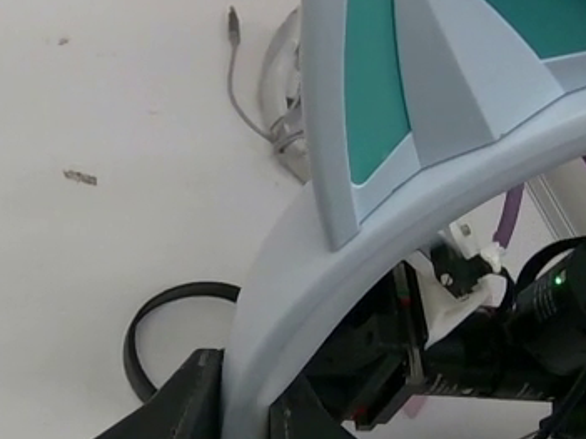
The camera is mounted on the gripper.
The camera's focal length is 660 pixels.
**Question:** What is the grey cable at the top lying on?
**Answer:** a white surface

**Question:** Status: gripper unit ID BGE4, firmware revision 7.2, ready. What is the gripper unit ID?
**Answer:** The gripper unit ID is BGE4.

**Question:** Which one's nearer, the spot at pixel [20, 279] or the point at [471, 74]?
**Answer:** point at [471, 74]

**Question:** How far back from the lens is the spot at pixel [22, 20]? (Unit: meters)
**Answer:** 0.689

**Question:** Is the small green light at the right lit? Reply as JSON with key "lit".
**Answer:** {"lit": true}

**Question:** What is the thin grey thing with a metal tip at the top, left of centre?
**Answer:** It is a cable with a plug on its end.

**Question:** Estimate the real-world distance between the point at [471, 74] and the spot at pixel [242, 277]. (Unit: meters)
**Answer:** 0.564

